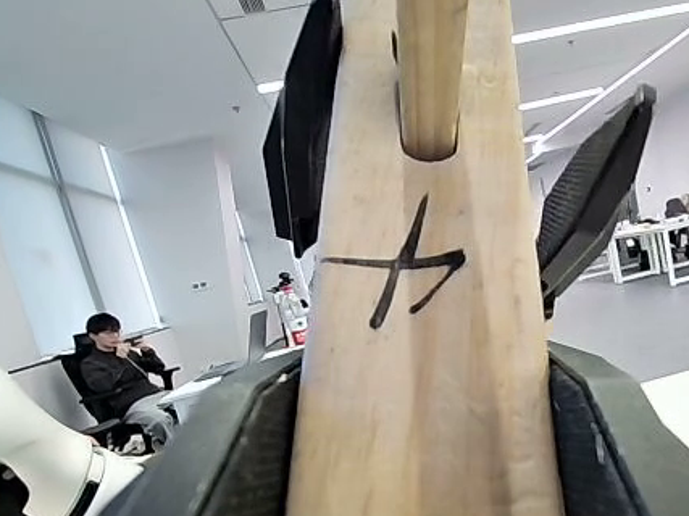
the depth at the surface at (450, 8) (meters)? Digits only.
0.086

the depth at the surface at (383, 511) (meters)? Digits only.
0.069

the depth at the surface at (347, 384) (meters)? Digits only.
0.081

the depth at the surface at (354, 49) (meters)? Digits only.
0.121

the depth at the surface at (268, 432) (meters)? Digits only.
0.073

